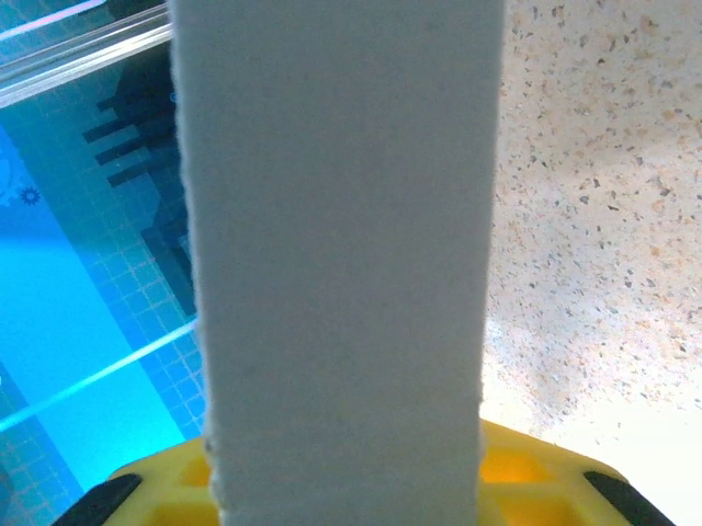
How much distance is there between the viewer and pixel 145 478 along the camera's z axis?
0.062m

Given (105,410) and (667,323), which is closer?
(667,323)

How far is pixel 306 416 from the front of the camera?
5.1 cm

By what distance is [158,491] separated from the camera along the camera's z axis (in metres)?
0.059

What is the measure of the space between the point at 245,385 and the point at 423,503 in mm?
29

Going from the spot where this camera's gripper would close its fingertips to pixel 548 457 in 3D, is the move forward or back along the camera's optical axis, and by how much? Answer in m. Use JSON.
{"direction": "back", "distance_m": 0.027}

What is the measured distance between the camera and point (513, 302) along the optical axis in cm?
24.4

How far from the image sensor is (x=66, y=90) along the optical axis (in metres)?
0.738

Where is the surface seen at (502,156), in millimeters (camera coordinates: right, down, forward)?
(66, -49, 188)

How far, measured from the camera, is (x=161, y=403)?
776 mm

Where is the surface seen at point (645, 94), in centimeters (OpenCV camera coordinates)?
(8.0, -4.7, 11.6)

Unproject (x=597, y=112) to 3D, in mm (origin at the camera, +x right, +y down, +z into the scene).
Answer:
(76, -48, 132)

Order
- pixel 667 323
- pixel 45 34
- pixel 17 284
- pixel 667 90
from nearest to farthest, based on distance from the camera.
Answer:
1. pixel 667 90
2. pixel 667 323
3. pixel 45 34
4. pixel 17 284

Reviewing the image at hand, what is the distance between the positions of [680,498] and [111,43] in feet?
2.992

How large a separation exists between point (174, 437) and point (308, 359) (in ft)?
2.800

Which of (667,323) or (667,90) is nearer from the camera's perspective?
(667,90)

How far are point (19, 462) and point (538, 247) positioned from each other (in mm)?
922

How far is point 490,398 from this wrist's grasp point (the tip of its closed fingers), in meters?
0.304

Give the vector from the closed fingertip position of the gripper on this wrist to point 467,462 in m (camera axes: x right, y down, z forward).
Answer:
(0.013, -0.010, -0.038)

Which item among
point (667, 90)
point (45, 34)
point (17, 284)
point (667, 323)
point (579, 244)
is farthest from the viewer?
point (17, 284)

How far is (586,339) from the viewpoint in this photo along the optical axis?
19.6 cm

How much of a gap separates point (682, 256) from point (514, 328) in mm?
136

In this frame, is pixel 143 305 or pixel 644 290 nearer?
pixel 644 290

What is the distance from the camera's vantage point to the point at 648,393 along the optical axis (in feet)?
0.570

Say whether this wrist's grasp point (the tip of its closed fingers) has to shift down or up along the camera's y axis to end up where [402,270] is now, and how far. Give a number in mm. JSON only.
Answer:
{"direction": "up", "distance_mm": 34}

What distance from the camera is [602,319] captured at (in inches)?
7.02

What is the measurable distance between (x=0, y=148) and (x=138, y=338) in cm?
39.5
